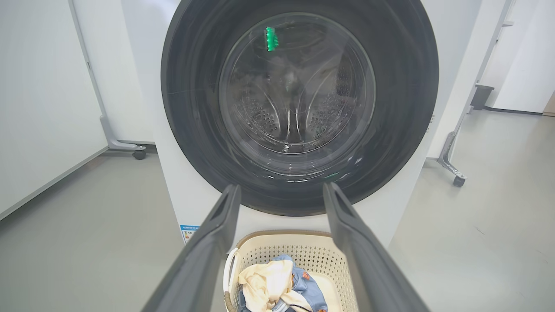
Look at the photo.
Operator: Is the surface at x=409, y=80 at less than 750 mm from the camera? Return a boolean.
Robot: True
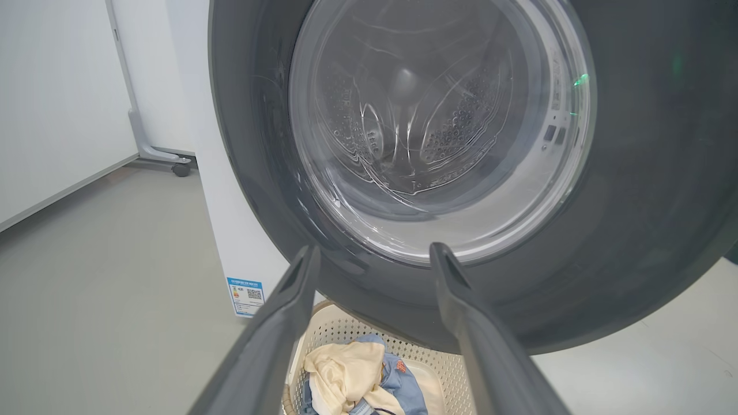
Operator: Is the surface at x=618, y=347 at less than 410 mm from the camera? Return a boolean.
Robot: False
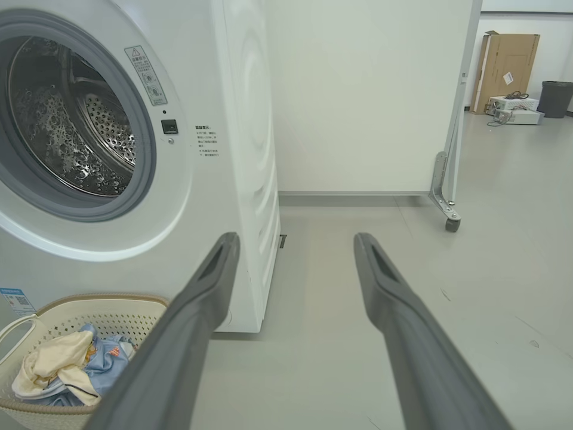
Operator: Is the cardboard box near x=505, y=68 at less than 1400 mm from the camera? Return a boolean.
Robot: False
